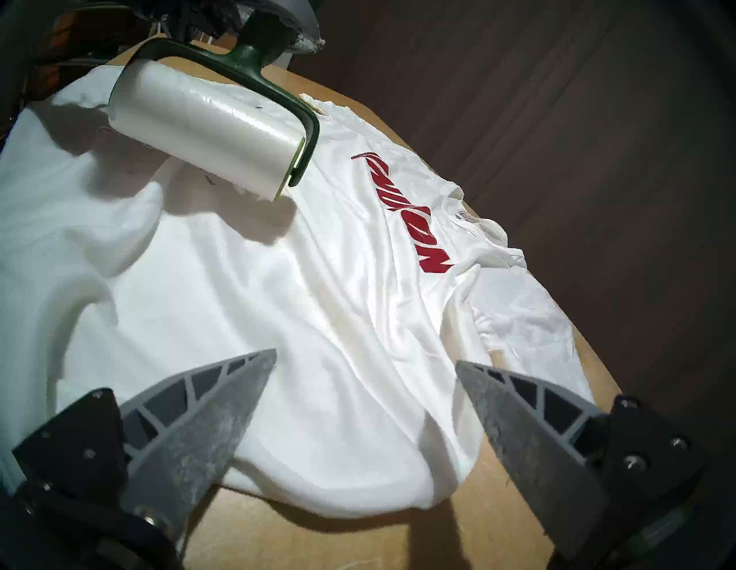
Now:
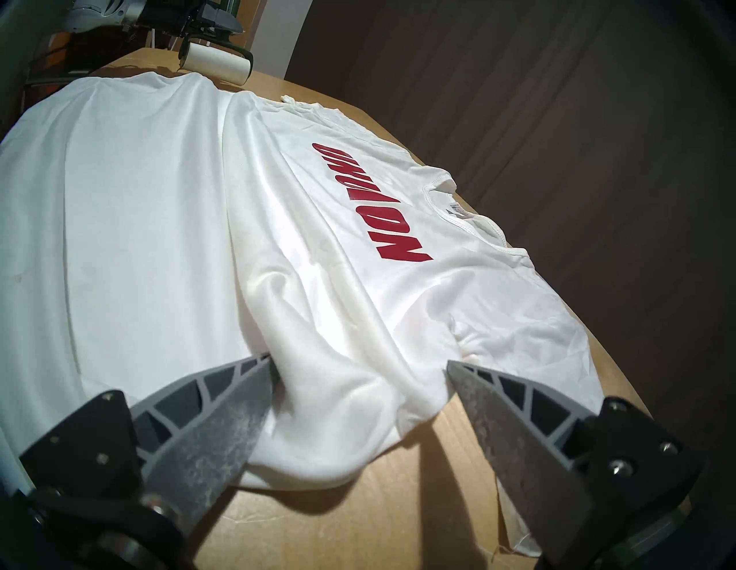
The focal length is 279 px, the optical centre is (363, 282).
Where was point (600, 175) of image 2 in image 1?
[590, 182]
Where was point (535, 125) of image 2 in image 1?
[531, 130]
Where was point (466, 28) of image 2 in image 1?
[470, 30]
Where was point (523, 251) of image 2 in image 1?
[520, 251]
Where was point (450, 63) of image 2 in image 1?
[452, 63]
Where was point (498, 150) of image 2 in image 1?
[495, 152]
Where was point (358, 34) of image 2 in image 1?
[361, 28]
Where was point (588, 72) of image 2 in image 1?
[586, 82]
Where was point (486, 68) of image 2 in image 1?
[487, 71]
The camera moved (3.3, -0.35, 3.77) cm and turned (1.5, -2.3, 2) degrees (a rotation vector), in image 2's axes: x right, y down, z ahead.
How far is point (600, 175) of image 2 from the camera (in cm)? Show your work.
Match in image 1: (590, 182)
Lens distortion: too large to triangulate
Estimated depth: about 74.9 cm
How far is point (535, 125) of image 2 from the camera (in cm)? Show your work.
Match in image 1: (531, 130)
Lens distortion: too large to triangulate
Estimated depth: about 90.0 cm
